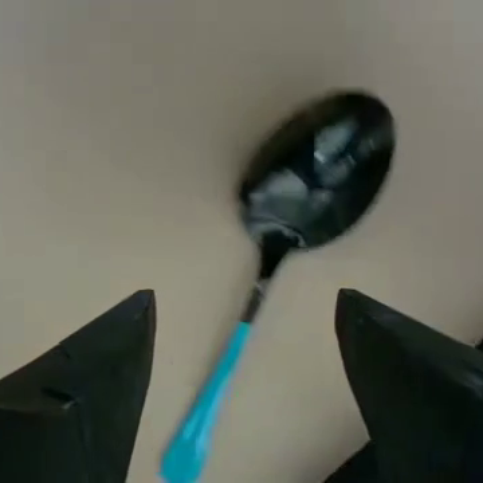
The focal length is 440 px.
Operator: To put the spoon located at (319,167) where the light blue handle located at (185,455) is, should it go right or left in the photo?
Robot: Left
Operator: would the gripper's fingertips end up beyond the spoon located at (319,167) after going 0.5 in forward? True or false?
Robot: False
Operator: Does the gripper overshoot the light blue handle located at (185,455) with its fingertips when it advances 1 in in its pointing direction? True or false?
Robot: False
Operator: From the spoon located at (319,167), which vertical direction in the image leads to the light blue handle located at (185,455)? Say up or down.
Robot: Down
